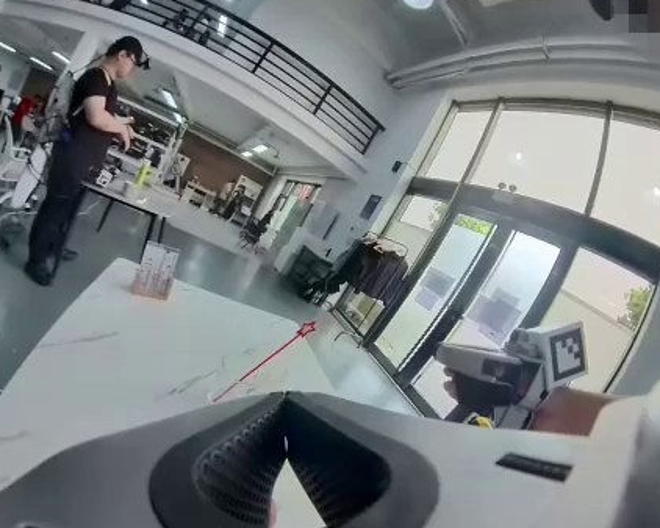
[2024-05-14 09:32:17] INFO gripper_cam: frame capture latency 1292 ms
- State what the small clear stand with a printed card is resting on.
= On the white marbled table
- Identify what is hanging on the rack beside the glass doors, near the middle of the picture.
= Dark clothes are hanging on the rack.
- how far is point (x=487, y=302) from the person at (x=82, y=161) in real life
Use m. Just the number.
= 3.72
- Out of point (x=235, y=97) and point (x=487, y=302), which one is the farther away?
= point (x=235, y=97)
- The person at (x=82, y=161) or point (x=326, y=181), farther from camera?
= point (x=326, y=181)
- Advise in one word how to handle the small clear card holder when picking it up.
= Gently
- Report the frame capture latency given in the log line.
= 1292 ms
